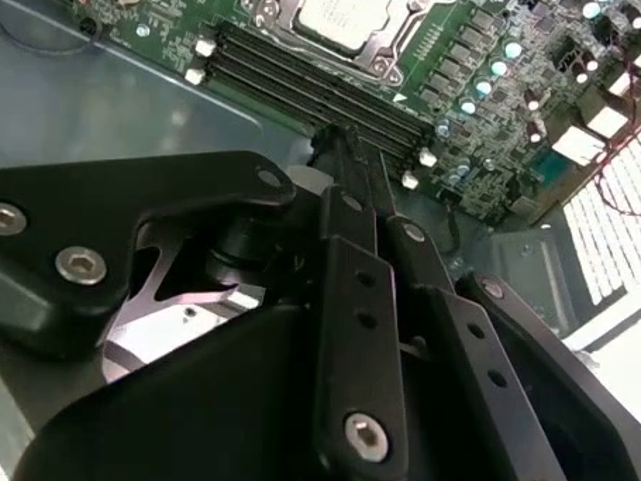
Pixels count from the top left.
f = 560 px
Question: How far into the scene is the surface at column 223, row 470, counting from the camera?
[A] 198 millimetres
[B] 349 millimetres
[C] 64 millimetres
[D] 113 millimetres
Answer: C

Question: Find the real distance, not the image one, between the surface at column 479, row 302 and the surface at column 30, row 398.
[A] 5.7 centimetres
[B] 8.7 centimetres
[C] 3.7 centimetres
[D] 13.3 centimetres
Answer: B

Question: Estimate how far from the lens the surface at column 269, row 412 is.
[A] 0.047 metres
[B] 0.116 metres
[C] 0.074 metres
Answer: C

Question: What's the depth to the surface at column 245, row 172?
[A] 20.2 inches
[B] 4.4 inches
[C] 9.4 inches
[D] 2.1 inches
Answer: B

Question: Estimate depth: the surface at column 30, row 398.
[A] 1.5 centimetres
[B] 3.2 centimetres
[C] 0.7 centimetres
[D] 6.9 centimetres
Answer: D

